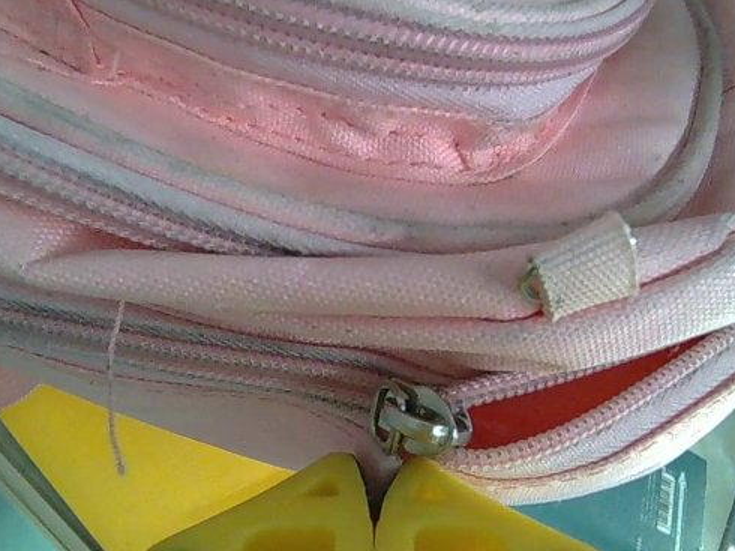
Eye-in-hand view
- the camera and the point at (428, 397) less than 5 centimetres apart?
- no
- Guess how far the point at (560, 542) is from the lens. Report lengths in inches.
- I'd say 2.6 inches.
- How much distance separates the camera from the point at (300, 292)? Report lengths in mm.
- 80 millimetres or so.
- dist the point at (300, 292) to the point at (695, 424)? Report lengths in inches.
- It's about 2.5 inches.
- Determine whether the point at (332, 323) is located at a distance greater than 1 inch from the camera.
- yes
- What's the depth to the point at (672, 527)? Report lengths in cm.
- 30.0 centimetres.
